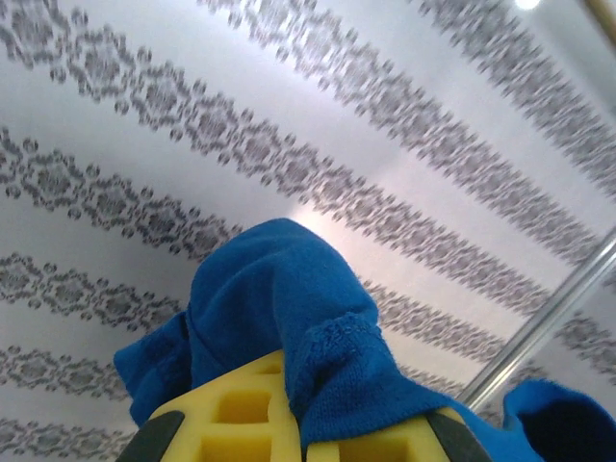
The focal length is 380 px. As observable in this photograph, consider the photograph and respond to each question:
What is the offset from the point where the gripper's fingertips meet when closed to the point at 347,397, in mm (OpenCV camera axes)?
(7, -6, -29)

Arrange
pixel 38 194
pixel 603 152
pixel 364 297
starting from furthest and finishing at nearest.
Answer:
pixel 603 152
pixel 38 194
pixel 364 297

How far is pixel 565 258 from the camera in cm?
72.1

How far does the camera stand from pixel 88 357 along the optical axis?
518 mm

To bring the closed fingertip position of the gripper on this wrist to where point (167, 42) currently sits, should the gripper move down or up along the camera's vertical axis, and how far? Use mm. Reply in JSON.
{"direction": "up", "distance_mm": 224}

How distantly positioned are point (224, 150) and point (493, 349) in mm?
701

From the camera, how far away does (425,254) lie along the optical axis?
2.025 feet

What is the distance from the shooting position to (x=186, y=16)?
368 millimetres

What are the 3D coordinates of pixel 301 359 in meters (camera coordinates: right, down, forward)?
(0.000, 0.023, 0.070)

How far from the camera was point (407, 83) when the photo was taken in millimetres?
471

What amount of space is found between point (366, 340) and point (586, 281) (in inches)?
33.71

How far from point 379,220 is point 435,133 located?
5.64 inches

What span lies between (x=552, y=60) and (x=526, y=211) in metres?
0.237

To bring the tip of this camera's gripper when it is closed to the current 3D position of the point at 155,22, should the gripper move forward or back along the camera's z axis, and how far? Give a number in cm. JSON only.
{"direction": "forward", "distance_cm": 26.8}

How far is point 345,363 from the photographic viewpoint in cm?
6.9

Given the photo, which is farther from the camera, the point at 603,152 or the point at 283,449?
the point at 603,152

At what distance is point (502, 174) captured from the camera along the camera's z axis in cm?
58.6

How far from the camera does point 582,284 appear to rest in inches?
28.87

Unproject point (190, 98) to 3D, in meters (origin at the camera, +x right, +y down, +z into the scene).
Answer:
(-0.119, -0.145, 0.404)

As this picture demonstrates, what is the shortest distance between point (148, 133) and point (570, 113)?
599mm

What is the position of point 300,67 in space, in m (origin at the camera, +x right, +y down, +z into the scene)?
(-0.001, -0.187, 0.424)

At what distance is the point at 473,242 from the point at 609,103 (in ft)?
0.958

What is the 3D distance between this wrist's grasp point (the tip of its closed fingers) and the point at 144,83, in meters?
0.381

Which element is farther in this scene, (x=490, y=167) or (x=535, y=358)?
(x=535, y=358)

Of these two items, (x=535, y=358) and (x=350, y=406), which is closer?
(x=350, y=406)

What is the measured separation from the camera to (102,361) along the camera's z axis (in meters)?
0.529

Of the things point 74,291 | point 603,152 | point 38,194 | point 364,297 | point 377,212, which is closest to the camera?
point 364,297
